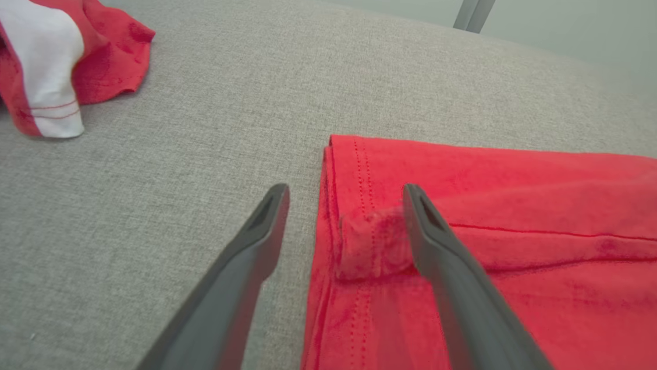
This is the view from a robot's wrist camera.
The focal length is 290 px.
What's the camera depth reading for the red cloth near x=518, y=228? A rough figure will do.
Approximately 12 cm.

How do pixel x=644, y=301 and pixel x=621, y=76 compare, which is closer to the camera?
Pixel x=644, y=301.

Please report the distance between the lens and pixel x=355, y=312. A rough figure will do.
Approximately 11 cm.

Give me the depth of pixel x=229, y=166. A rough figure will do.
Approximately 16 cm.

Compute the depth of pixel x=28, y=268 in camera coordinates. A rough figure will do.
Approximately 12 cm.

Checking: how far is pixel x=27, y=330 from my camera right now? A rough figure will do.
Approximately 11 cm.

